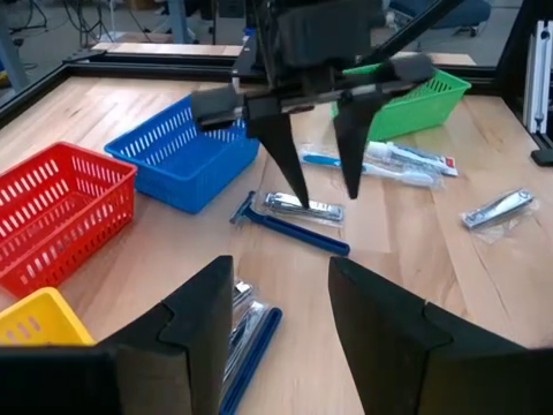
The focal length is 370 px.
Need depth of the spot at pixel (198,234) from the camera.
349 millimetres
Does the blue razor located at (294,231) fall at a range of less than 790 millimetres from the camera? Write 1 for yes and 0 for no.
1
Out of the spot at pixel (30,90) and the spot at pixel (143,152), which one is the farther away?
The spot at pixel (30,90)
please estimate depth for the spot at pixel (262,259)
328 millimetres
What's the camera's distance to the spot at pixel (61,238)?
282 millimetres
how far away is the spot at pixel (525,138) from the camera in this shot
498 millimetres
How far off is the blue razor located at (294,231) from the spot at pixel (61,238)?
198 millimetres
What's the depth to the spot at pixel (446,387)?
55 millimetres
